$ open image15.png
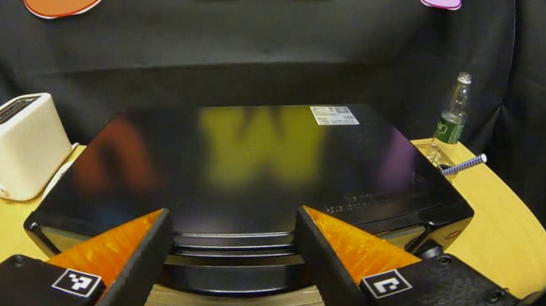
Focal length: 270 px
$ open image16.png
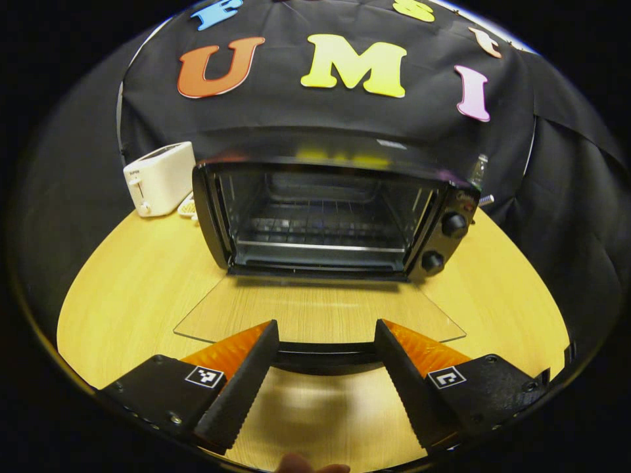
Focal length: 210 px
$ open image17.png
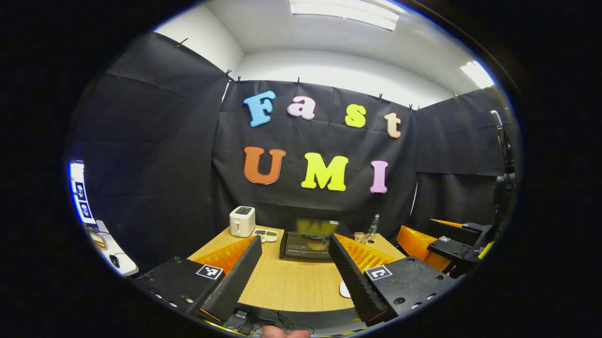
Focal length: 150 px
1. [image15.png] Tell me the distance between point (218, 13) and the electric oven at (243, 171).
Approx. 41.6 centimetres
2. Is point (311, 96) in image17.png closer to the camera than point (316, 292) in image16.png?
No
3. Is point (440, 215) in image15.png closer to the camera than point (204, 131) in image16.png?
Yes
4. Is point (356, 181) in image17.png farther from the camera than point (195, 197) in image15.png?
Yes
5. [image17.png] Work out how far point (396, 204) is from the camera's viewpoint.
Approx. 99.6 centimetres
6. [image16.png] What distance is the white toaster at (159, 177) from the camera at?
Approx. 34.9 centimetres
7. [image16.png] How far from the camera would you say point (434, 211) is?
Approx. 19.9 centimetres
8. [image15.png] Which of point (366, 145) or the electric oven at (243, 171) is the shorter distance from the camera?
The electric oven at (243, 171)
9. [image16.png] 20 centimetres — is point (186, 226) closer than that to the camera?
No
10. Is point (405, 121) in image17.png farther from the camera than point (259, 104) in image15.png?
Yes
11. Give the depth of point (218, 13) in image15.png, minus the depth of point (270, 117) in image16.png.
-7.5 centimetres
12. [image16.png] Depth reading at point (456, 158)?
Approx. 57.2 centimetres
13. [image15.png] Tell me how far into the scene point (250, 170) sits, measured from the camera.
Approx. 19.7 centimetres
